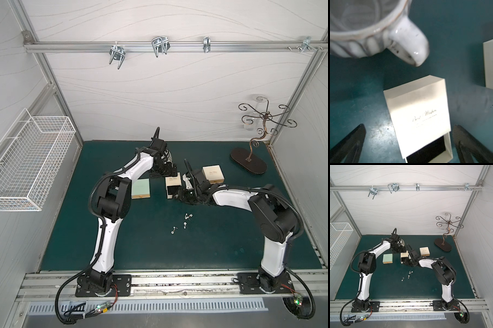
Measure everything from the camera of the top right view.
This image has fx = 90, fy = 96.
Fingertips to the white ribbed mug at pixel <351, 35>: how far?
Something like 9.2 centimetres.
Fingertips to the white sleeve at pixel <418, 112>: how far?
Something like 2.2 centimetres.
